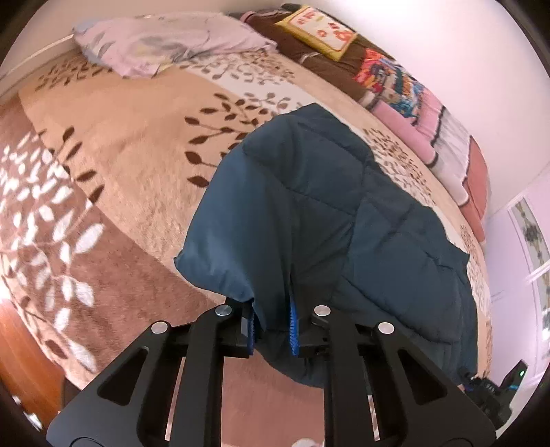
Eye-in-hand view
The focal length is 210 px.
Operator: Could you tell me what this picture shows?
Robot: A dark blue-grey garment lies crumpled on a bed with a leaf-patterned cover, with a black gripper in the foreground and more folded fabrics along the far edge.
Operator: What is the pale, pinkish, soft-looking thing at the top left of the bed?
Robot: A pillow
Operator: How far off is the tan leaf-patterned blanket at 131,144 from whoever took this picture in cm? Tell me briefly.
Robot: The depth is 21.1 cm.
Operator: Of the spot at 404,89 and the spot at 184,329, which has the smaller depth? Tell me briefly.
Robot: The spot at 184,329, it seems.
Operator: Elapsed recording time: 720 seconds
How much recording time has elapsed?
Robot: The elapsed recording time is 720 seconds.
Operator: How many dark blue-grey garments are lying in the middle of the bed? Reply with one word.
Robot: One
